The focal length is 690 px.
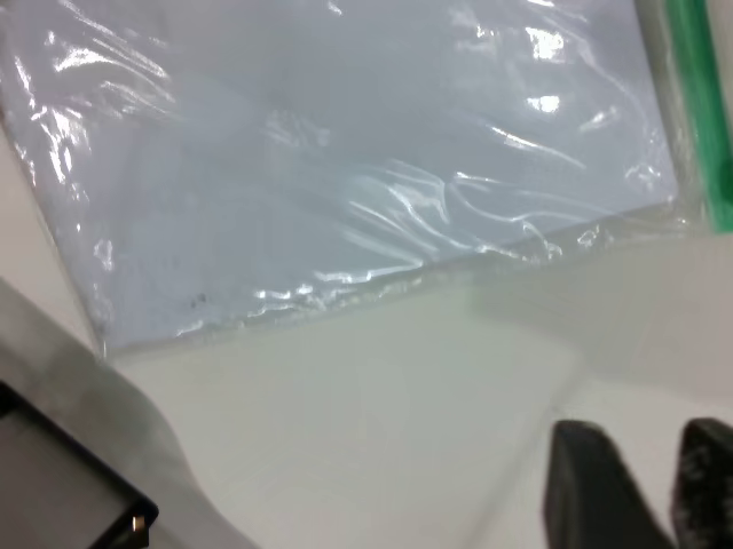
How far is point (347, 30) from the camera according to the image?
21.7 cm

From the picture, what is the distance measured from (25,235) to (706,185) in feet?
0.80

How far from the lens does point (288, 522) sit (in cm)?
28.7

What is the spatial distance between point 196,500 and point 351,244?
0.450 ft

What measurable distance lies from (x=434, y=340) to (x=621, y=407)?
0.213ft

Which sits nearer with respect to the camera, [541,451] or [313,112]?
[541,451]

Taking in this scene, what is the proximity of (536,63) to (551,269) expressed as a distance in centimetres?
6.4

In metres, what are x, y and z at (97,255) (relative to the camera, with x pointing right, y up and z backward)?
(-0.101, 0.010, -0.270)

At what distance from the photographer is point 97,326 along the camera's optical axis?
0.28 metres

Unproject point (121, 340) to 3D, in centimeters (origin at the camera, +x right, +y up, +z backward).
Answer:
(-9.5, -2.4, -28.0)

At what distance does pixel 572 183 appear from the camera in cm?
21.3

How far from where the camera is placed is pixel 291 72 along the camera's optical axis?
22.6cm

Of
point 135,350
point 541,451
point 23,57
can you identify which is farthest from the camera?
point 135,350

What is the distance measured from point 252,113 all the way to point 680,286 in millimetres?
147

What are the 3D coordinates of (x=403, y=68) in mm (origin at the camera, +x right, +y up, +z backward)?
(13, 66, -216)

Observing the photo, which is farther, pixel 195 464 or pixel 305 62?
pixel 195 464

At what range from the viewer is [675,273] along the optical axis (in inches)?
8.42

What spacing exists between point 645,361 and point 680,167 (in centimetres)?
6.3

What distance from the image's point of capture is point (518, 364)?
237 mm

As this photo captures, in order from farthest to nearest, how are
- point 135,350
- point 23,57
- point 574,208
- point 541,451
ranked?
point 135,350 > point 23,57 > point 574,208 > point 541,451

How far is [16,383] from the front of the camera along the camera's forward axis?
30.3cm

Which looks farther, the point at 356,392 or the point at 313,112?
the point at 356,392

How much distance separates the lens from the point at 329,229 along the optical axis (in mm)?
240
